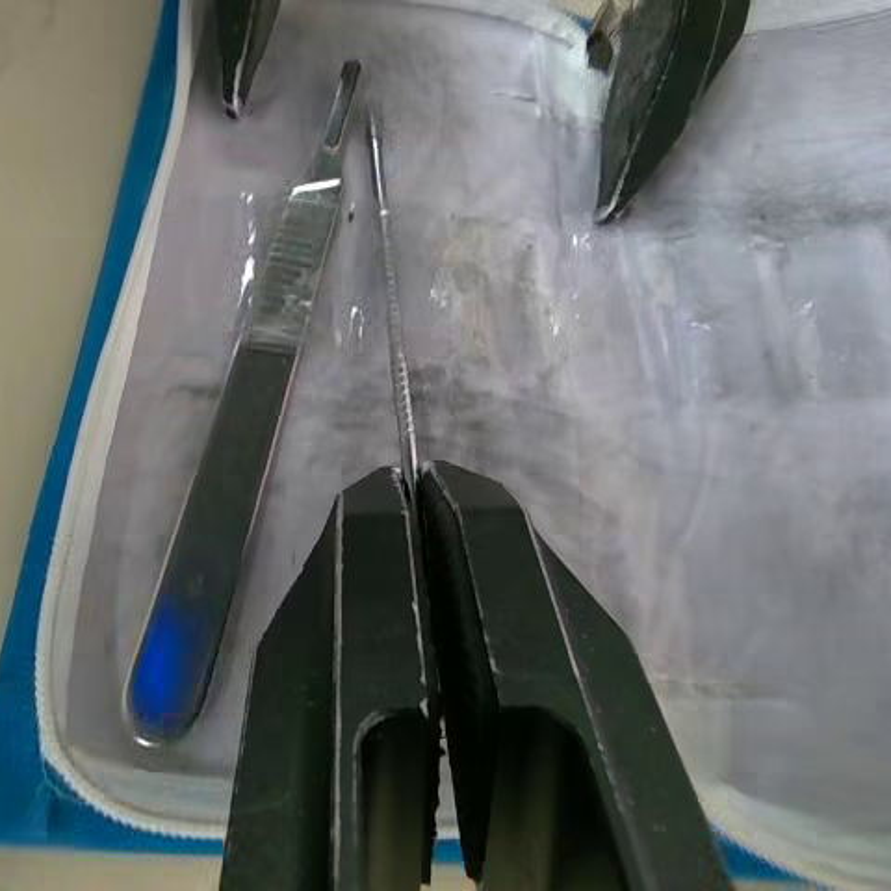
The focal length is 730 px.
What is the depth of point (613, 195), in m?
0.14
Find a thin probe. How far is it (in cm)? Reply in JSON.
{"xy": [392, 296], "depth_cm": 13.0}
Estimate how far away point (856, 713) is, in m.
0.11
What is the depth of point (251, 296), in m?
0.13
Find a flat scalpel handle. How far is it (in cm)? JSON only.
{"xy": [240, 427], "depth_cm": 11.6}
